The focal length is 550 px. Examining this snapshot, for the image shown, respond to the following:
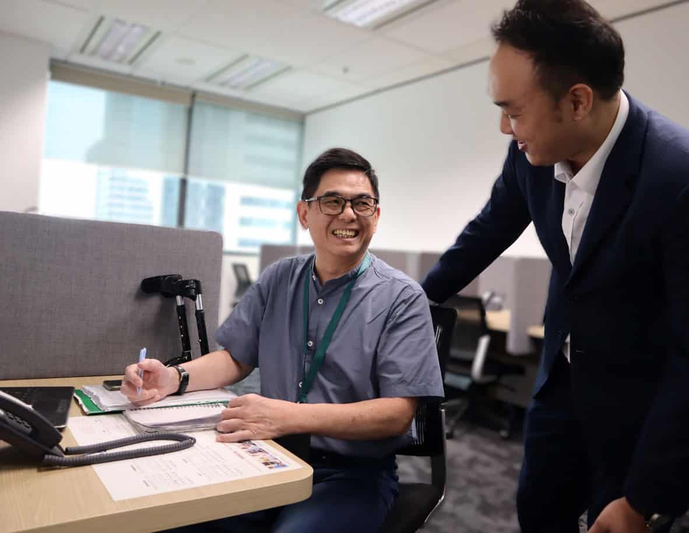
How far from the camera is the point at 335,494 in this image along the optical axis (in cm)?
112

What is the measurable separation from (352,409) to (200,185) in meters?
6.10

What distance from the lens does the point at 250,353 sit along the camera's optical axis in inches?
54.6

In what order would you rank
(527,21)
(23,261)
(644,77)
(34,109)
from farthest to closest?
(34,109) → (644,77) → (23,261) → (527,21)

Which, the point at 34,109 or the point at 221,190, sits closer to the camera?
the point at 34,109

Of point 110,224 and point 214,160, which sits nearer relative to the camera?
point 110,224

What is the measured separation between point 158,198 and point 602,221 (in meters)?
6.30

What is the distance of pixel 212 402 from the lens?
118cm

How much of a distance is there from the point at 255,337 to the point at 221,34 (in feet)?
12.9

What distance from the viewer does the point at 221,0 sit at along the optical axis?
394 cm

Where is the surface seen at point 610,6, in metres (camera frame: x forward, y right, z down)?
(3.70, 1.79, -1.75)

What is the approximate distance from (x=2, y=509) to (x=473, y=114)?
4937 mm

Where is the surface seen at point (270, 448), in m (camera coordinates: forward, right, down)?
(0.95, -0.13, 0.31)

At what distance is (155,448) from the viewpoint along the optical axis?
869 millimetres

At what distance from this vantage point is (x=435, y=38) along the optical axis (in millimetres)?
4398

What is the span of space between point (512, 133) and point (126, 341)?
3.73 ft

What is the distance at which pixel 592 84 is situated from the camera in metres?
0.93

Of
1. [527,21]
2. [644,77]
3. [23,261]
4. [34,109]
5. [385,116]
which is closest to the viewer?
[527,21]

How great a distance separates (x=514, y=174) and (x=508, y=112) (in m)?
0.33

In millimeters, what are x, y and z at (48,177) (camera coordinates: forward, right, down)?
(5941, -3211, -963)

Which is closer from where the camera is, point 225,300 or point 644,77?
point 644,77

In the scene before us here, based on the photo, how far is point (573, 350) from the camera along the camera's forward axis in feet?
3.42

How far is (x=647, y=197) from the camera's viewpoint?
0.91 meters
